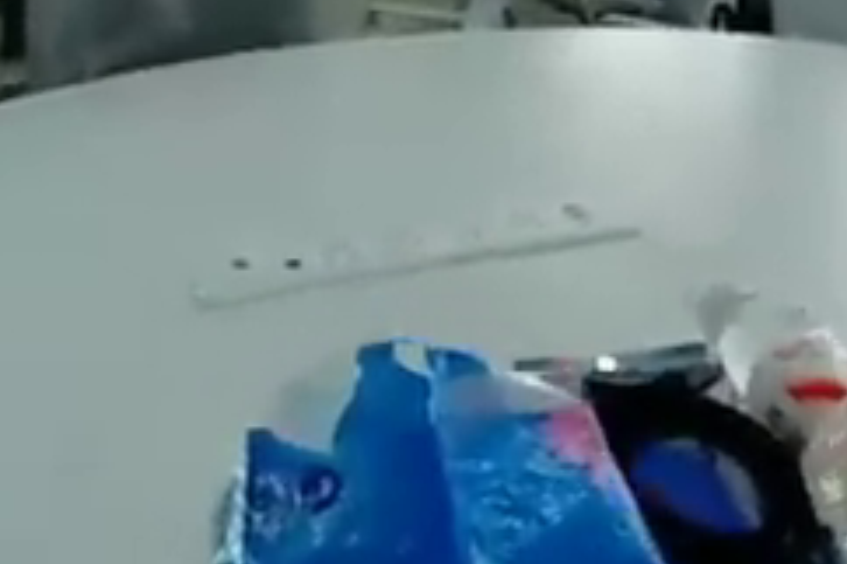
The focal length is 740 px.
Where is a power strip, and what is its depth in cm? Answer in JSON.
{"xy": [246, 278], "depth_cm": 28.1}
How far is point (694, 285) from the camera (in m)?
0.285
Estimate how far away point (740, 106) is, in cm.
41.0
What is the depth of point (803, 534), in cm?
19.1
